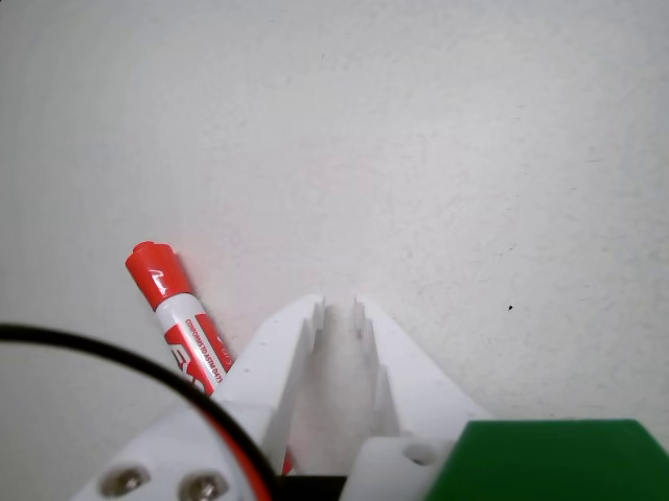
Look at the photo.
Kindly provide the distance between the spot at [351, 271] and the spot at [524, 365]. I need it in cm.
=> 6.5 centimeters
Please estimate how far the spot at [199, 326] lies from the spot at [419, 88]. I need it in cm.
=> 12.3 centimeters
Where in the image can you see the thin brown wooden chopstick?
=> not in this picture
